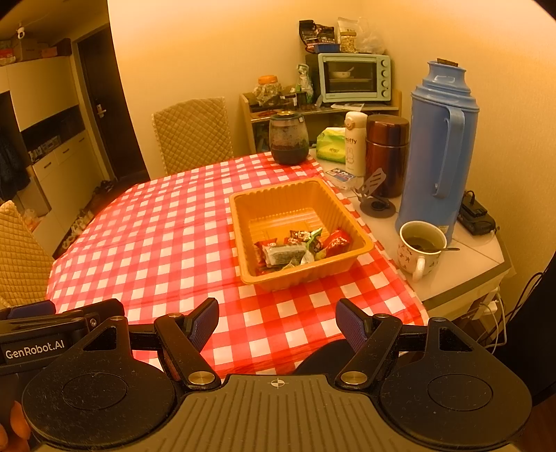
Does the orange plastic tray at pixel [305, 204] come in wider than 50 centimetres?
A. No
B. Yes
A.
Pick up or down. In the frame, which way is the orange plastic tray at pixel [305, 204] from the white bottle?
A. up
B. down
B.
